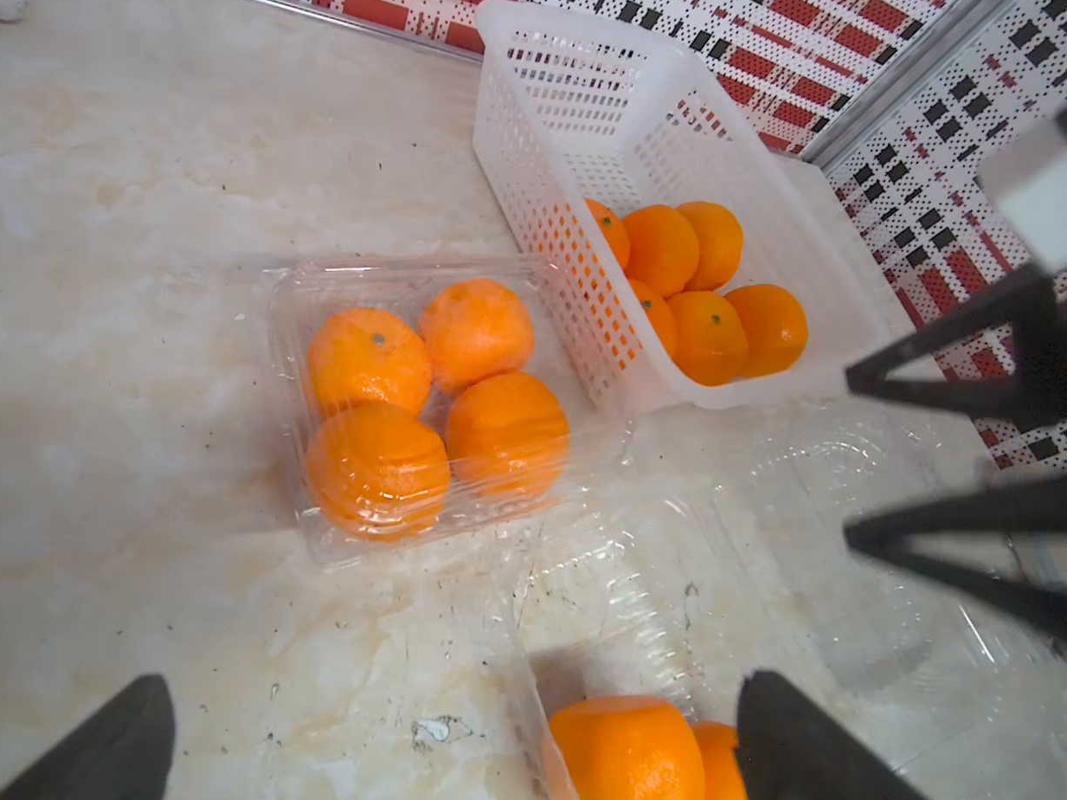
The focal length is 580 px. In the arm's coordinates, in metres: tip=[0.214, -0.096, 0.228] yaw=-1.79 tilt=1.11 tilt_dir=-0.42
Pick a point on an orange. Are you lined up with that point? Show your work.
Orange: at (626, 741)
Going straight down, the gripper lands at: (276, 768)
Error right in the image ≈ 0.146 m
Error up in the image ≈ 0.009 m
Image right, in the arm's axes = (cos(yaw), sin(yaw)) = (cos(-1.79), sin(-1.79)) = (-0.217, -0.976)
Image up, in the arm's axes = (-sin(yaw), cos(yaw)) = (0.976, -0.217)
Move = error right * image right + error up * image up = 0.146 * (-0.217, -0.976) + 0.009 * (0.976, -0.217) = (-0.023, -0.144) m
Goal = tip + move = (0.214, -0.096) + (-0.023, -0.144) = (0.191, -0.240) m
Distance to move = sqrt((-0.023)^2 + (-0.144)^2) = 0.146 m
Lined up (within 0.02 m)? 0.146 >= 0.02, so no
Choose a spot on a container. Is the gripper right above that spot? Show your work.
Container: at (315, 290)
Going straight down, the gripper lands at: (276, 768)
Error right in the image ≈ -0.018 m (measured in the arm's xy plane; from this camera angle, the point appears right of the landing spot)
Error up in the image ≈ 0.255 m
Image right, in the arm's axes = (cos(yaw), sin(yaw)) = (cos(-1.79), sin(-1.79)) = (-0.217, -0.976)
Image up, in the arm's axes = (-sin(yaw), cos(yaw)) = (0.976, -0.217)
Move = error right * image right + error up * image up = -0.018 * (-0.217, -0.976) + 0.255 * (0.976, -0.217) = (0.253, -0.038) m
Goal = tip + move = (0.214, -0.096) + (0.253, -0.038) = (0.467, -0.134) m
Distance to move = sqrt(0.253^2 + (-0.038)^2) = 0.256 m
Lined up (within 0.02 m)? 0.256 >= 0.02, so no
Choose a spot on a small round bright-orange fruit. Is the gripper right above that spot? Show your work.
Small round bright-orange fruit: at (476, 319)
Going straight down, the gripper lands at: (276, 768)
Error right in the image ≈ 0.073 m
Error up in the image ≈ 0.212 m
Image right, in the arm's axes = (cos(yaw), sin(yaw)) = (cos(-1.79), sin(-1.79)) = (-0.217, -0.976)
Image up, in the arm's axes = (-sin(yaw), cos(yaw)) = (0.976, -0.217)
Move = error right * image right + error up * image up = 0.073 * (-0.217, -0.976) + 0.212 * (0.976, -0.217) = (0.191, -0.117) m
Goal = tip + move = (0.214, -0.096) + (0.191, -0.117) = (0.405, -0.213) m
Distance to move = sqrt(0.191^2 + (-0.117)^2) = 0.224 m
Lined up (within 0.02 m)? 0.224 >= 0.02, so no
